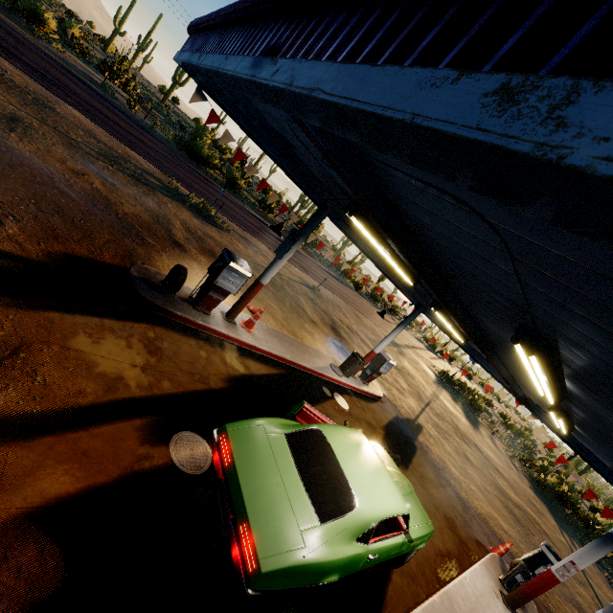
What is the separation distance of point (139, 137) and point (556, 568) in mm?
23672

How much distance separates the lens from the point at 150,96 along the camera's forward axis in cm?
4159

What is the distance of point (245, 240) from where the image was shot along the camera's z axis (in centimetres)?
1666

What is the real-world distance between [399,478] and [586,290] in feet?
19.8

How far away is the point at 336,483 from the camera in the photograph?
13.3ft

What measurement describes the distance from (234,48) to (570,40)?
3442 millimetres

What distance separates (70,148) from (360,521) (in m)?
12.2

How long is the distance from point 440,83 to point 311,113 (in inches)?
37.5

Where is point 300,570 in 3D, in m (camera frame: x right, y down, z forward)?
(-0.06, 2.71, 3.15)

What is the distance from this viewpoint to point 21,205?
591cm

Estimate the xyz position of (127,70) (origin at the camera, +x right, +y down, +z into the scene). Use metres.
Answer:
(-22.84, -30.19, 39.19)

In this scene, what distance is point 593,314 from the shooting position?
1810 millimetres

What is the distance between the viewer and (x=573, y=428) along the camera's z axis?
7.76 m

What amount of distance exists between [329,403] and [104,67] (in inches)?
1323

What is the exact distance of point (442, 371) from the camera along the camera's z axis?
118 feet

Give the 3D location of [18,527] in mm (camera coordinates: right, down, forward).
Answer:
(-2515, 1929, 2678)

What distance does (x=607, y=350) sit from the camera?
81.4 inches

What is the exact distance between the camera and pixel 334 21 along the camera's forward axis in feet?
5.74

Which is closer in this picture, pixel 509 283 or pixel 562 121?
pixel 562 121

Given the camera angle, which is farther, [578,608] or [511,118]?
[578,608]

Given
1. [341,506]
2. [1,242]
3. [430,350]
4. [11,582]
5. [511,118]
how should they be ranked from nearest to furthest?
[511,118] → [11,582] → [341,506] → [1,242] → [430,350]

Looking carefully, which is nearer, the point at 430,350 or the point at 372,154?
the point at 372,154

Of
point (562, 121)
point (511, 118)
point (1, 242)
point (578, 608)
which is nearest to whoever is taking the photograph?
point (562, 121)
